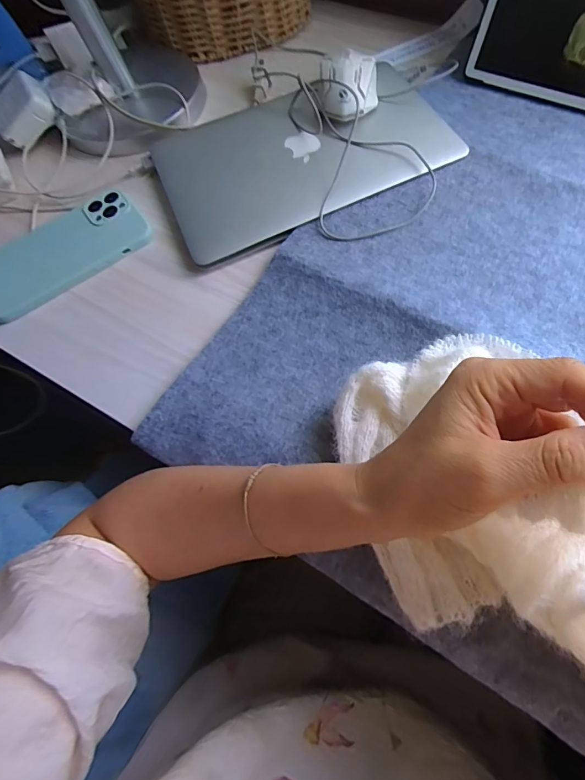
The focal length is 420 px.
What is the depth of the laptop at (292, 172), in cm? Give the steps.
Opposite edges: (171, 214), (432, 106)
True span ≈ 29.9 cm
Apparent span = √((432 − 171)² + (214 − 106)²) = 282 px
Depth = focal length × true span / apparent span = 420 × 29.9 / 282 = 44.5 cm
